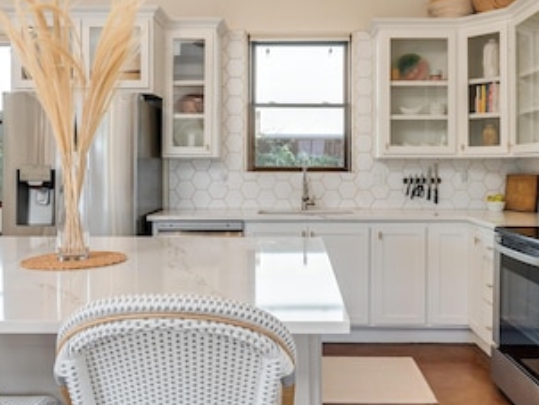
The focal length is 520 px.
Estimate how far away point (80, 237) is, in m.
1.649
